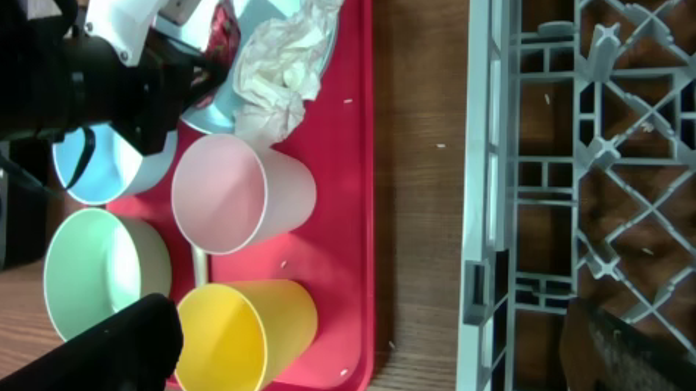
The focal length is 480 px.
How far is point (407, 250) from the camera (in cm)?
33.7
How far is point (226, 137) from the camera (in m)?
0.305
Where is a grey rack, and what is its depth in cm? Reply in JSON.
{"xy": [489, 337], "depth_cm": 22.5}
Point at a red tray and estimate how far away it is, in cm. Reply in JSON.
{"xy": [326, 250], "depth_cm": 35.9}
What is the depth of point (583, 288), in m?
0.280
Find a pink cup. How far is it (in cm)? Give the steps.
Location: (244, 187)
Endpoints: (174, 178), (303, 223)
Size in the image = √((303 − 174)² + (223 − 178)²) = 137 px
True size ≈ 9.3 cm
Distance from the camera = focal length × true size ÷ size in the image = 480 × 9.3 ÷ 137 = 32.6 cm
